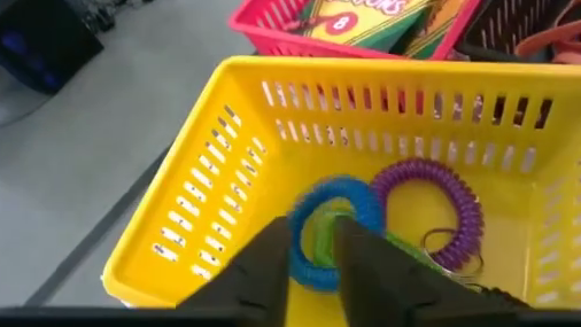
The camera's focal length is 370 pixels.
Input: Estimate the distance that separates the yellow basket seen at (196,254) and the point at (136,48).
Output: 2.43 meters
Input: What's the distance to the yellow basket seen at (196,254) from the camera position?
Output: 0.16 meters
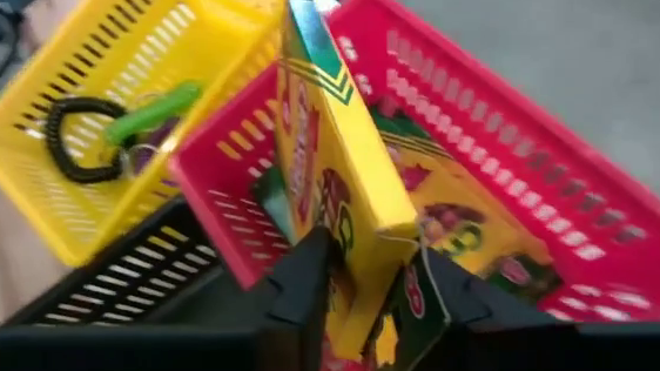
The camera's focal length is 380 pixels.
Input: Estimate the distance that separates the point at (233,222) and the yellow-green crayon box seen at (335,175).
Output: 0.07 meters
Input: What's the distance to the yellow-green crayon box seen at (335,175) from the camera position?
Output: 0.09 meters
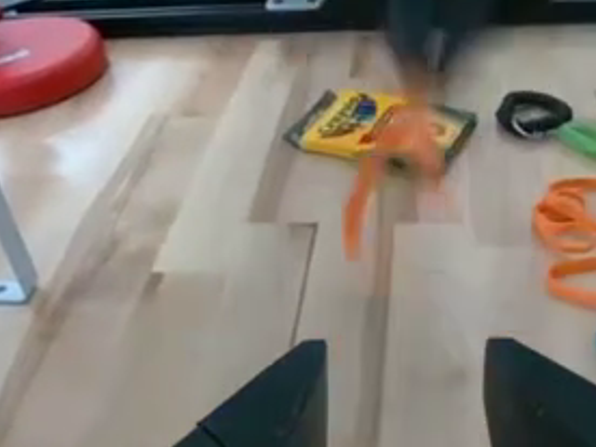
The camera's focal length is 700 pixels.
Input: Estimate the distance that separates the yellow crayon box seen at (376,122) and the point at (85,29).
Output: 0.30 meters
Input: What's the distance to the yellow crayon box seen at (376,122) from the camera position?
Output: 0.47 meters
